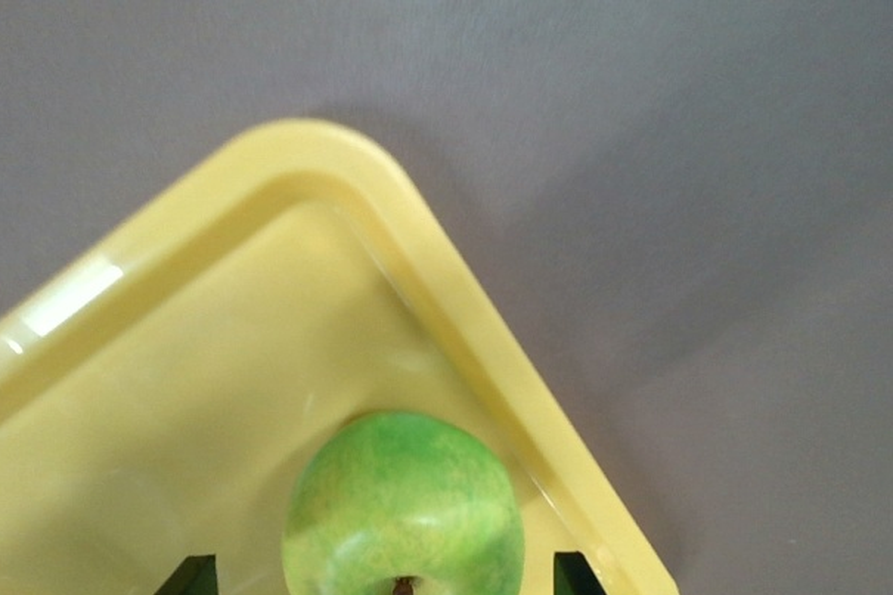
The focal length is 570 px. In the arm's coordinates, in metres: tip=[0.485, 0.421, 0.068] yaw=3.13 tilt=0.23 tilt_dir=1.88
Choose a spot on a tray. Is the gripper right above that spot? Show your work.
Tray: pixel (140, 414)
Spot straight below the gripper: (386, 564)
Error right in the picture: about -0.088 m
Error up in the picture: about 0.022 m
Picture right, in the arm's axes = (cos(yaw), sin(yaw)) = (cos(3.13), sin(3.13)) = (-1.000, 0.012)
Picture up, in the arm's axes = (-sin(yaw), cos(yaw)) = (-0.012, -1.000)
Move = error right * picture right + error up * picture up = -0.088 * (-1.000, 0.012) + 0.022 * (-0.012, -1.000) = (0.088, -0.023) m
Target = tip + move = (0.485, 0.421) + (0.088, -0.023) = (0.573, 0.398) m
Distance to move = sqrt(0.088^2 + (-0.023)^2) = 0.091 m
Lined up (within 0.02 m)? 0.091 >= 0.02, so no
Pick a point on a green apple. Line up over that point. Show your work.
Green apple: pixel (402, 535)
Spot straight below the gripper: (386, 564)
Error right in the picture: about 0.005 m
Error up in the picture: about 0.009 m
Picture right, in the arm's axes = (cos(yaw), sin(yaw)) = (cos(3.13), sin(3.13)) = (-1.000, 0.012)
Picture up, in the arm's axes = (-sin(yaw), cos(yaw)) = (-0.012, -1.000)
Move = error right * picture right + error up * picture up = 0.005 * (-1.000, 0.012) + 0.009 * (-0.012, -1.000) = (-0.005, -0.009) m
Target = tip + move = (0.485, 0.421) + (-0.005, -0.009) = (0.480, 0.412) m
Distance to move = sqrt((-0.005)^2 + (-0.009)^2) = 0.010 m
Lined up before moving (within 0.02 m)? 0.010 < 0.02, so yes
